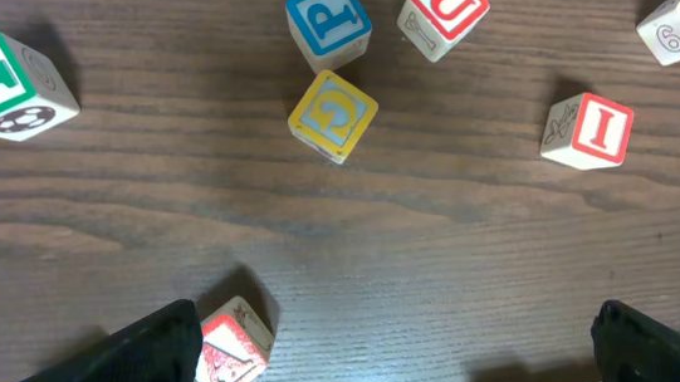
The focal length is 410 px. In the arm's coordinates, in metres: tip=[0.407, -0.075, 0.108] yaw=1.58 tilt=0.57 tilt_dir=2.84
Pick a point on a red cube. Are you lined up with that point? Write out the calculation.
Red cube: at (229, 349)
Going straight down, the gripper lands at: (348, 264)
Error right in the picture: about -0.051 m
Error up in the picture: about -0.032 m
Picture right, in the arm's axes = (cos(yaw), sin(yaw)) = (cos(1.58), sin(1.58)) = (-0.009, 1.000)
Picture up, in the arm's axes = (-sin(yaw), cos(yaw)) = (-1.000, -0.009)
Move = error right * picture right + error up * picture up = -0.051 * (-0.009, 1.000) + (-0.032) * (-1.000, -0.009) = (0.032, -0.051) m
Goal = tip + move = (0.407, -0.075) + (0.032, -0.051) = (0.439, -0.126) m
Length of the move = sqrt(0.032^2 + (-0.051)^2) = 0.060 m
Lined up (within 0.02 m)? 0.060 >= 0.02, so no
